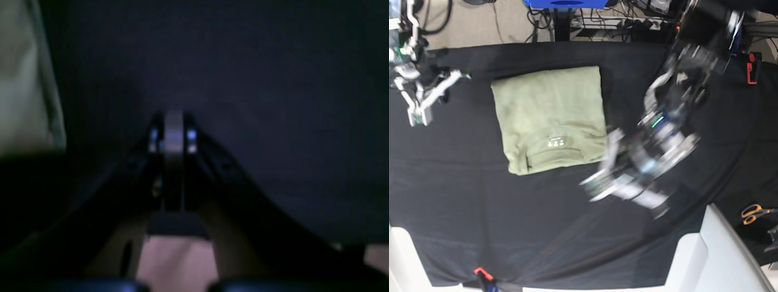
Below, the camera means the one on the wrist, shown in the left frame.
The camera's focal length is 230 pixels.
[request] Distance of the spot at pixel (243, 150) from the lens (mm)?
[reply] 194
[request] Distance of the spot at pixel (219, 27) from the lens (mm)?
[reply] 176
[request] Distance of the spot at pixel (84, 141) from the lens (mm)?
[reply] 182
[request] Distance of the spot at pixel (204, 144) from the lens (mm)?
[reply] 88
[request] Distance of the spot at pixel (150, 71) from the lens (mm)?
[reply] 178
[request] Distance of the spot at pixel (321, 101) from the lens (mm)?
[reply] 192
